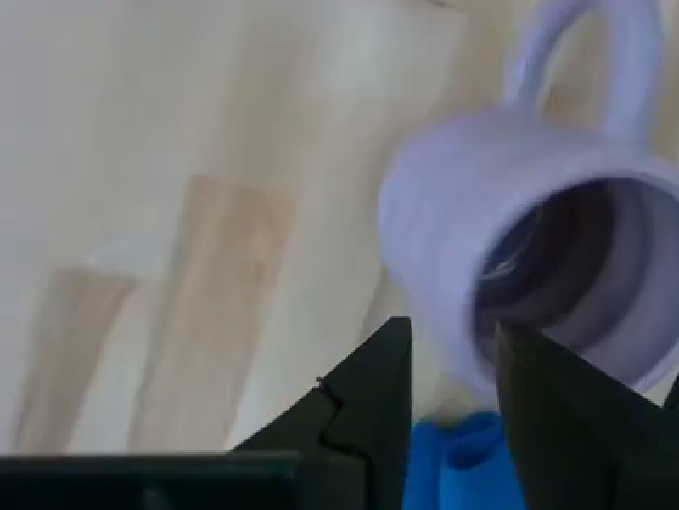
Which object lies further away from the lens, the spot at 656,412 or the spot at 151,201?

The spot at 151,201.

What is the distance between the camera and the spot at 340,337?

262 mm.

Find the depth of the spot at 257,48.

215 mm.

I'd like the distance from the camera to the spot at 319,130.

228 mm.

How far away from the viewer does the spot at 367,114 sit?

229 mm.

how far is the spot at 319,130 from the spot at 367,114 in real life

21 mm.

